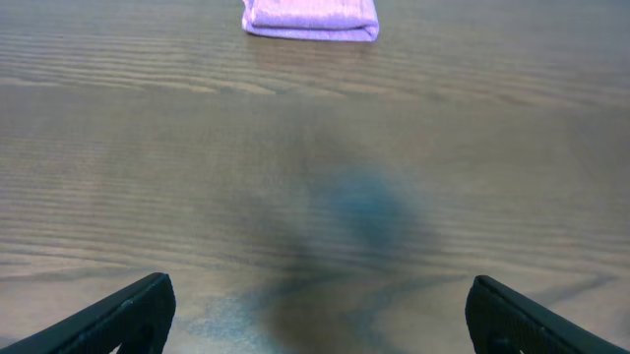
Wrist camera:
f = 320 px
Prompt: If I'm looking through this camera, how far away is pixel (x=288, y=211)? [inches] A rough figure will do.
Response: about 11 inches

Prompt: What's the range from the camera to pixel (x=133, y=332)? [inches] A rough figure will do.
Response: about 3 inches

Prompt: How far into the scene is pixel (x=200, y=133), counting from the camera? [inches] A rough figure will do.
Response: about 12 inches

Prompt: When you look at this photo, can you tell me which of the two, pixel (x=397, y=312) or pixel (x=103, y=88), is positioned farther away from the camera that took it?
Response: pixel (x=103, y=88)

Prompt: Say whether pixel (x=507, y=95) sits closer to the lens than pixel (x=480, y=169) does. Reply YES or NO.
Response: NO

